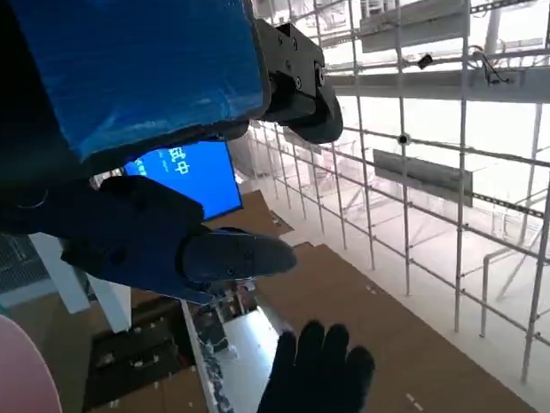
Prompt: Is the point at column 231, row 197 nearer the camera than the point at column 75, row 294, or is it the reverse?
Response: The closer one is the point at column 75, row 294.

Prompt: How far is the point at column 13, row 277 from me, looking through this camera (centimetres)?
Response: Roughly 108.8 cm from the viewpoint.

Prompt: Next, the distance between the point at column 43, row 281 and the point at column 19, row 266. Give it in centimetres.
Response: Roughly 8.5 cm in a straight line.

